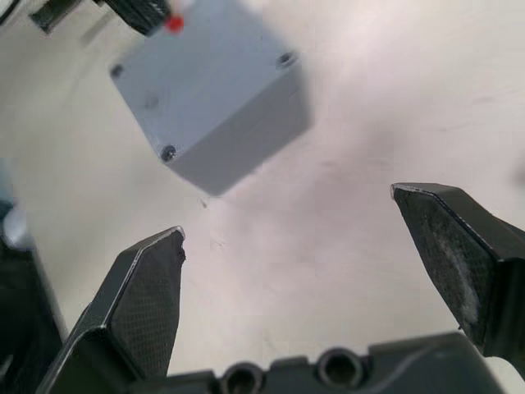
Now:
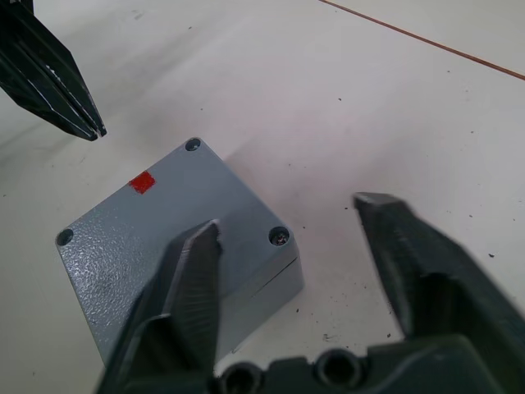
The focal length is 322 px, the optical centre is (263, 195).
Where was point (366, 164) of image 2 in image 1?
[380, 36]
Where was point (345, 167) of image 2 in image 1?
[361, 38]
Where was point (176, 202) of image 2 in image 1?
[219, 45]
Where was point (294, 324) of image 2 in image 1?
[300, 151]
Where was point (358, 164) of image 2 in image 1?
[374, 35]
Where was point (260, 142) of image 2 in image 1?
[291, 14]
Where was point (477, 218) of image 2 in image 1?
[465, 84]
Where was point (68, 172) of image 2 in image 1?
[133, 37]
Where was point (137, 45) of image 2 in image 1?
out of view
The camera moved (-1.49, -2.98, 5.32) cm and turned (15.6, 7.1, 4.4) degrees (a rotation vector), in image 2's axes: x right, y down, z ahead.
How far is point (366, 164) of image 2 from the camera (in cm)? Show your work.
Match in image 1: (380, 36)
Lens distortion: small
With the camera's turn undone = (380, 36) rotated by (-15.6, -7.1, -4.4) degrees = (320, 132)
Parallax in x = 320 - 366 = -46 px
Pixels from centre = 320 - 263 = 57 px
Depth = (focal length * move right - pixels from centre * move ahead) / parallax = (322 * (-1.49) - 57 * 5.32) / (-46) = (-479.78 - 303.24) / (-46) = -783.02 / (-46) = 17.0 cm
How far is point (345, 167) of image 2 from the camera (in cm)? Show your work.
Match in image 1: (361, 38)
Lens distortion: small
With the camera's turn undone = (361, 38) rotated by (-15.6, -7.1, -4.4) degrees = (304, 134)
Parallax in x = 304 - 345 = -41 px
Pixels from centre = 304 - 263 = 41 px
Depth = (focal length * move right - pixels from centre * move ahead) / parallax = (322 * (-1.49) - 41 * 5.32) / (-41) = (-479.78 - 218.12) / (-41) = -697.9 / (-41) = 17.0 cm
